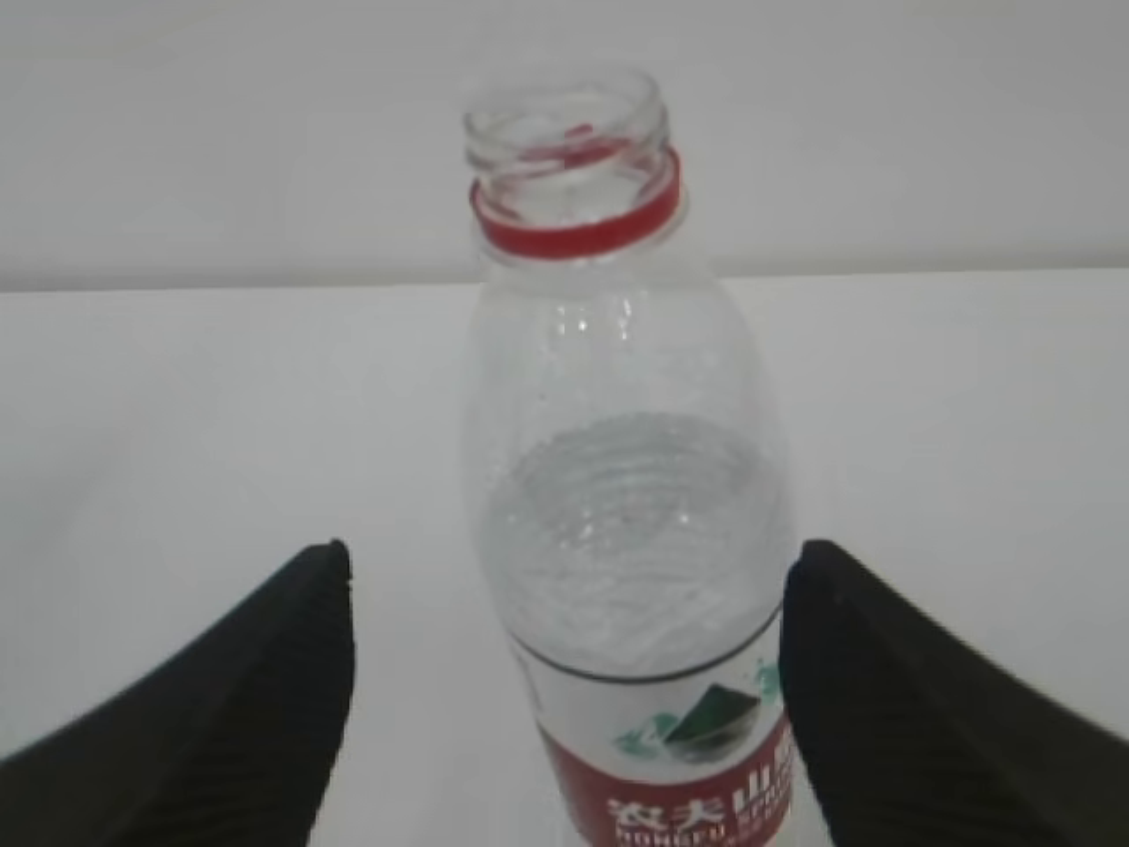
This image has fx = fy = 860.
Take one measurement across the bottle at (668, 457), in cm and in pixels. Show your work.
True span ≈ 14.1 cm
Opposite edges: (465, 486), (781, 441)
Apparent span = √((781 − 465)² + (486 − 441)²) = 319 px
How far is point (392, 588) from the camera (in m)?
0.347
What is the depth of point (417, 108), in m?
0.469
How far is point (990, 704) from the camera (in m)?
0.078
